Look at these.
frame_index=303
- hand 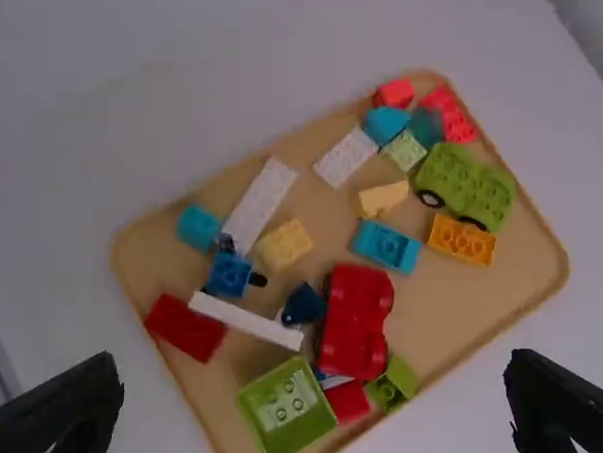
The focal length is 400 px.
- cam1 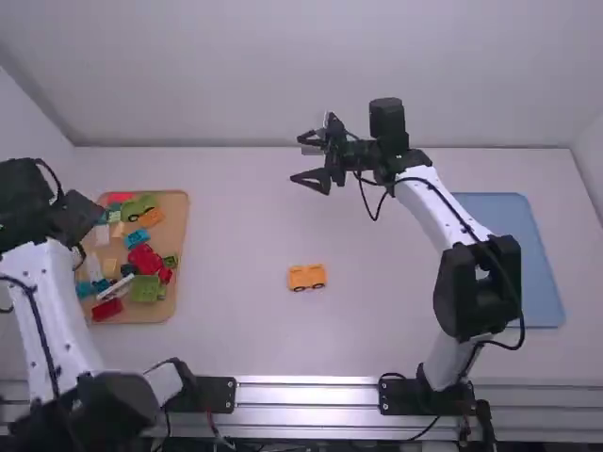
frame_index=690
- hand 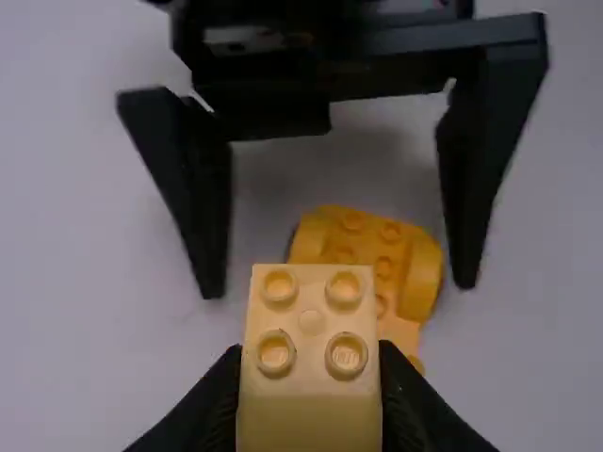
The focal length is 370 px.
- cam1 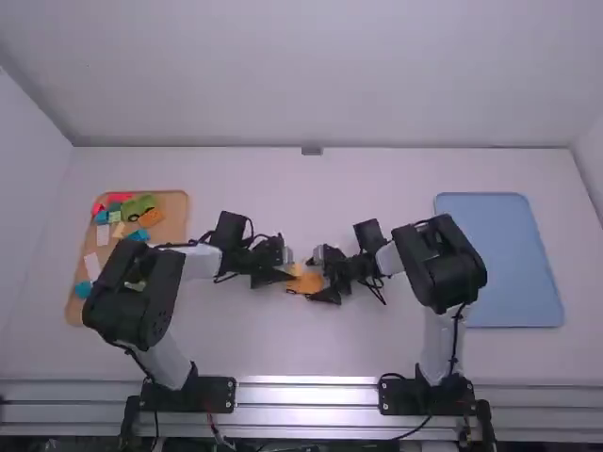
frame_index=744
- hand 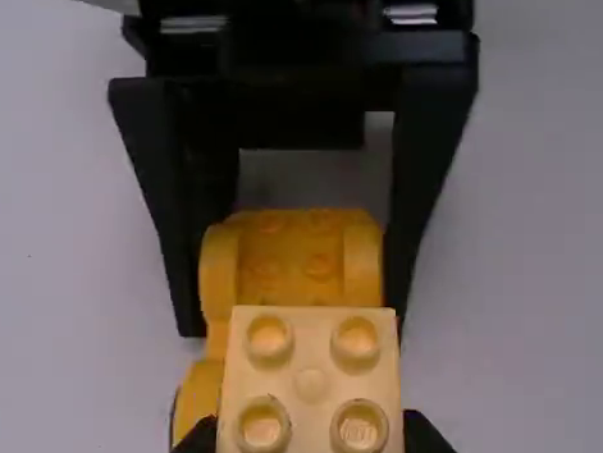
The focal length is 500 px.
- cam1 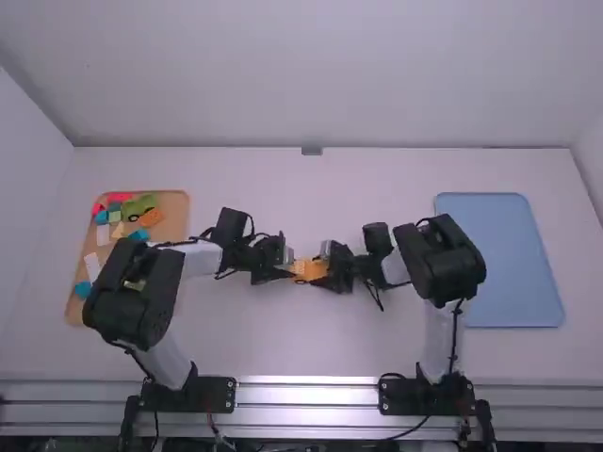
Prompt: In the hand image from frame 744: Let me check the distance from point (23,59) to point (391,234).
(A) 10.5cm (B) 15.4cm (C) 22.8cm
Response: C

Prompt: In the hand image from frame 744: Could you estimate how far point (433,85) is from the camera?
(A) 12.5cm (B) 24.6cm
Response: A

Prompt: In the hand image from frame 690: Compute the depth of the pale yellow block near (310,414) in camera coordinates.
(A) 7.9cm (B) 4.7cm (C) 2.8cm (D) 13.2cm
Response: A

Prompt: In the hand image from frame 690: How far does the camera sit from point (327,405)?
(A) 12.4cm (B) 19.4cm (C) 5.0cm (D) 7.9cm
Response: D

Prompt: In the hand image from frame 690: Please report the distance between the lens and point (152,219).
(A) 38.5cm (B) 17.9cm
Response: B

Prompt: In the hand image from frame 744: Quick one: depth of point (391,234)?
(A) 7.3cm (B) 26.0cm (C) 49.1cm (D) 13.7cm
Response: D

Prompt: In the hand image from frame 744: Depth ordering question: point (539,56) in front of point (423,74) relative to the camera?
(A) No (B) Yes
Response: A

